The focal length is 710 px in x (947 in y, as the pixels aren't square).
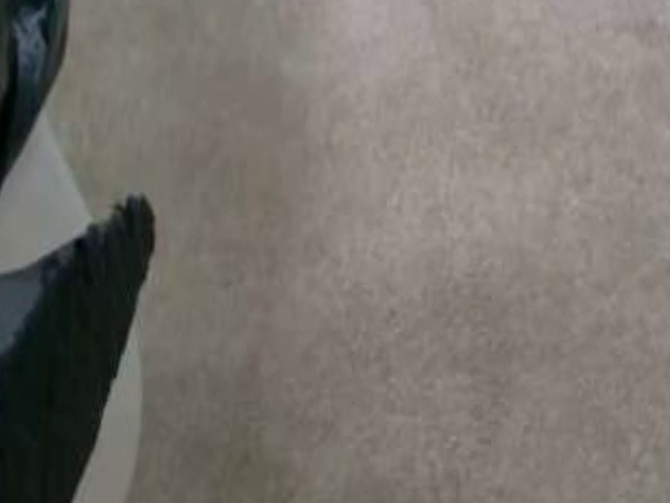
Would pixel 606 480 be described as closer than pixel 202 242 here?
Yes

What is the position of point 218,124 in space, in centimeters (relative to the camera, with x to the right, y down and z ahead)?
(-11.2, -9.4, 70.3)

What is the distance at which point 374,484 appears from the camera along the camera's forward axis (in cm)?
50.5

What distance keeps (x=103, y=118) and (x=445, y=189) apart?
0.350m

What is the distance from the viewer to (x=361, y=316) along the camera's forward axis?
57.5 centimetres

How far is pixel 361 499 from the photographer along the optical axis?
50.1cm

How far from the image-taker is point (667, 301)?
1.774 ft

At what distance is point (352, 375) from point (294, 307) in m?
0.070

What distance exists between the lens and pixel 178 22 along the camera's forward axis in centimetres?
78.6

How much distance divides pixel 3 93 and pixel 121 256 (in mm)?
79

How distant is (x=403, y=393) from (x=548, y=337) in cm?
11.8

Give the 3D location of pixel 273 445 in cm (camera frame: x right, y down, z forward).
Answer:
(-4.4, 10.8, 53.1)

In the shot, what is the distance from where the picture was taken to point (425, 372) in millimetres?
542

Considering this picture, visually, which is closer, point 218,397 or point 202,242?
point 218,397

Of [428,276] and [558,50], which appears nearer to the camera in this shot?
[428,276]

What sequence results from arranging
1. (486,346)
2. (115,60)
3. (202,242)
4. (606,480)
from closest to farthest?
(606,480) < (486,346) < (202,242) < (115,60)

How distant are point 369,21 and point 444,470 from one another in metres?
0.394

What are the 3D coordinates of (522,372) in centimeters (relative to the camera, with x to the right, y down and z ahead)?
(14.4, 6.9, 53.0)

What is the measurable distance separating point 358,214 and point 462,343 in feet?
0.442

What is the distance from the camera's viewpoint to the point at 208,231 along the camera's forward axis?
637 mm

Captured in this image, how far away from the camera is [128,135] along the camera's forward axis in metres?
0.710

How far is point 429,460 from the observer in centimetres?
50.7

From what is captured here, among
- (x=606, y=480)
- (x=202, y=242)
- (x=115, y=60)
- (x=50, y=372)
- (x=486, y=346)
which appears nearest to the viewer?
(x=50, y=372)
